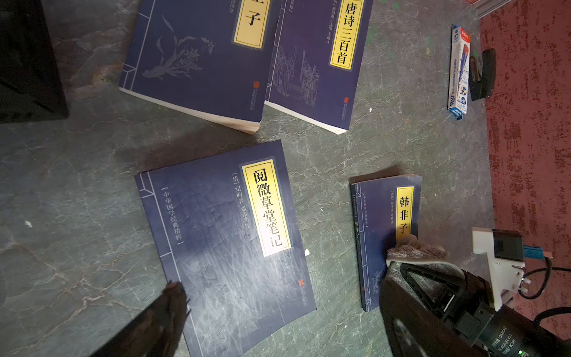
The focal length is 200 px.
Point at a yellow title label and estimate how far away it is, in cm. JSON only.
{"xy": [262, 186], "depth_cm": 19.4}
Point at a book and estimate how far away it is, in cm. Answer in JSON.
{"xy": [219, 201], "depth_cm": 18.6}
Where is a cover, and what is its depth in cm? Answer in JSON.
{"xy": [197, 62], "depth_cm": 20.2}
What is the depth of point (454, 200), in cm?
44.6
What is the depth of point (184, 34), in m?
0.200
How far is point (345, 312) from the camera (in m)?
0.294
